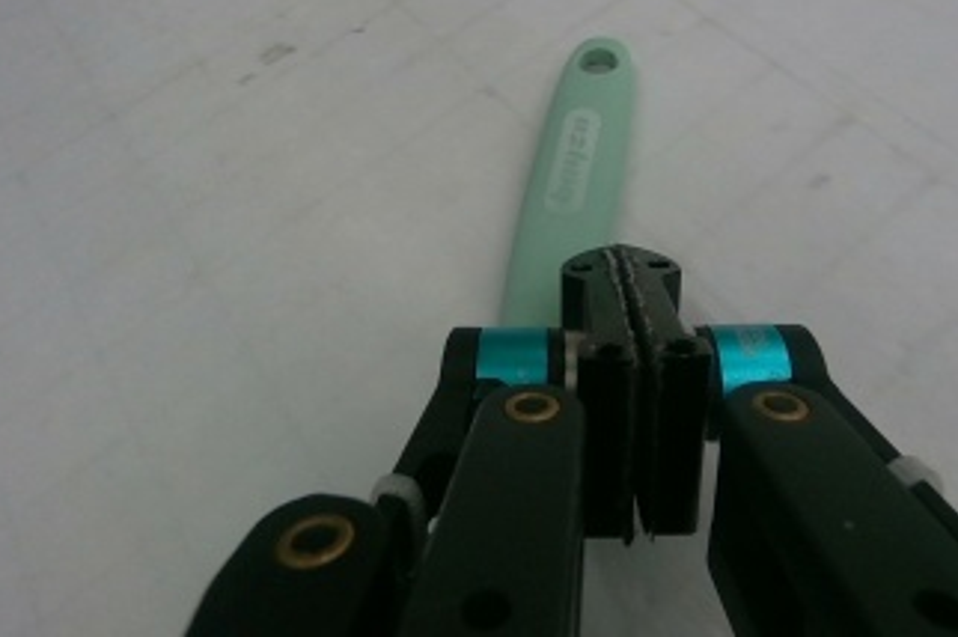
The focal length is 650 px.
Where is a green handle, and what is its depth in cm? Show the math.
Position in the image: (566, 174)
Opposite edges: (531, 176), (619, 194)
Size in pixels = √((619 - 531)² + (194 - 176)²) = 90 px
Actual size ≈ 1.7 cm
Depth = focal length × actual size / size in pixels = 650 × 1.7 / 90 = 12.3 cm
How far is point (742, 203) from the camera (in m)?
0.122
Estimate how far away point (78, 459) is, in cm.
11.4
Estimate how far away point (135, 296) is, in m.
0.128
